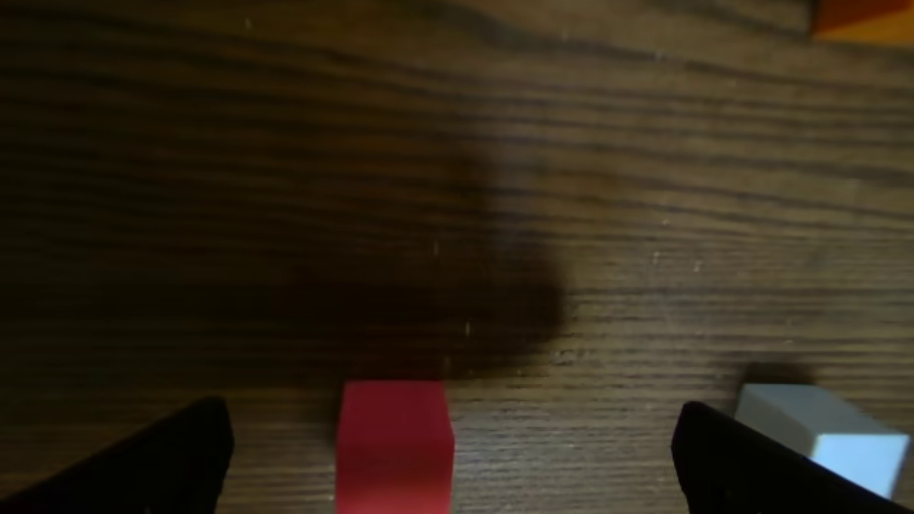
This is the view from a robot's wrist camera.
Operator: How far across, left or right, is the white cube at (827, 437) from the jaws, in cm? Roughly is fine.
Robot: About 10cm right.
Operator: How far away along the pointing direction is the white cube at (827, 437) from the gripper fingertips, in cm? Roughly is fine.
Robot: 2cm or so.
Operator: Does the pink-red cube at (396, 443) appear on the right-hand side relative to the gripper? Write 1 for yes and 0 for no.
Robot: 0
